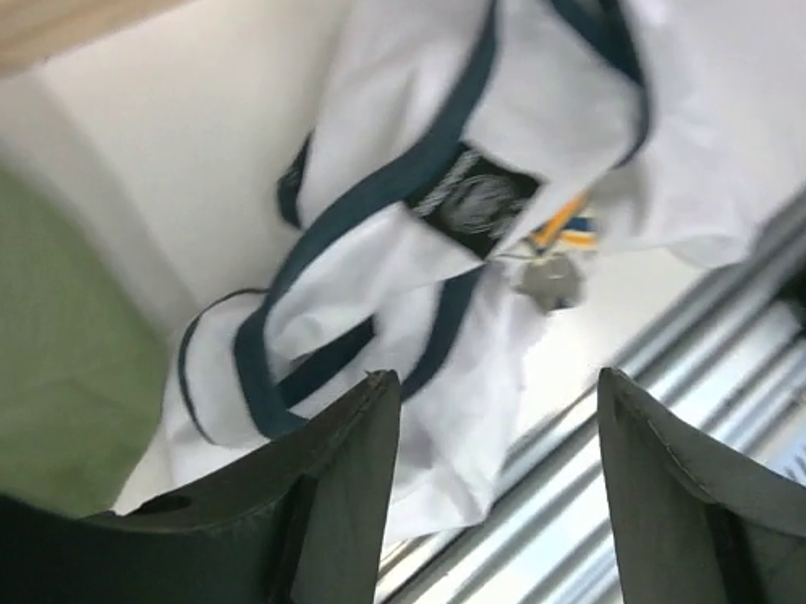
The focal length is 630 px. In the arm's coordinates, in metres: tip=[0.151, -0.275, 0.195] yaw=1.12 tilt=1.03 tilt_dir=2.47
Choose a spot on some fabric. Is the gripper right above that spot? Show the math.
Fabric: pixel (68, 365)
Spot straight below the gripper: (377, 381)
Error right in the picture ≈ -0.126 m
Error up in the picture ≈ 0.007 m
Picture right, in the arm's axes = (cos(yaw), sin(yaw)) = (cos(1.12), sin(1.12)) = (0.436, 0.900)
Picture up, in the arm's axes = (-sin(yaw), cos(yaw)) = (-0.900, 0.436)
Move = error right × picture right + error up × picture up = -0.126 × (0.436, 0.900) + 0.007 × (-0.900, 0.436) = (-0.061, -0.110) m
Target = tip + move = (0.151, -0.275) + (-0.061, -0.110) = (0.090, -0.385) m
Distance to move = √((-0.061)² + (-0.110)²) = 0.126 m
Lined up (within 0.02 m)? 0.126 ≥ 0.02, so no
